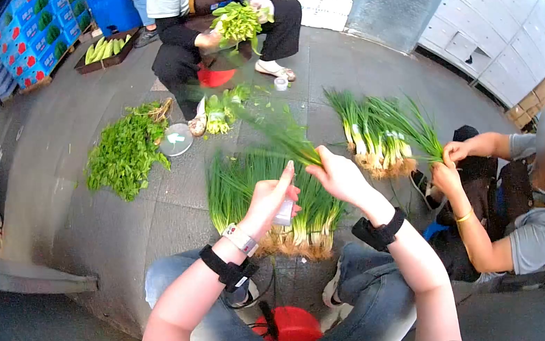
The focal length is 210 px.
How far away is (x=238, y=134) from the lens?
0.956 meters

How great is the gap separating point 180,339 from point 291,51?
1158 mm

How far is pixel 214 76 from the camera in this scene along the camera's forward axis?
2.978ft

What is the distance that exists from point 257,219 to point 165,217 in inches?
26.42

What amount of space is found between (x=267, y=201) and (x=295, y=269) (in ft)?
1.792

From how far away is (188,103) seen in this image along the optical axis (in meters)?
0.805

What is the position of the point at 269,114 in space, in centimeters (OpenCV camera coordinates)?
(-1.5, -27.6, 102.6)

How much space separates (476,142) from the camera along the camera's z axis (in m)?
0.471

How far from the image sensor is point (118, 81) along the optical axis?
3.715 ft

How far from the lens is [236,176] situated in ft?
2.763

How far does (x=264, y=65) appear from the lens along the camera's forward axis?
3.582 feet

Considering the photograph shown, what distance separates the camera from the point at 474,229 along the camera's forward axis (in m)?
0.342

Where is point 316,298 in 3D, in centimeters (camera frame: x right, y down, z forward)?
(16.7, 49.6, 71.1)

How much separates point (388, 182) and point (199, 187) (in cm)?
86.9

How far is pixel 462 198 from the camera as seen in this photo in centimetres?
38.4

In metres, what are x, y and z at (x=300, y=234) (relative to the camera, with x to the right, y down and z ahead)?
(0.096, 0.221, 0.709)

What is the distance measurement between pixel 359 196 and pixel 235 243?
19.8 cm
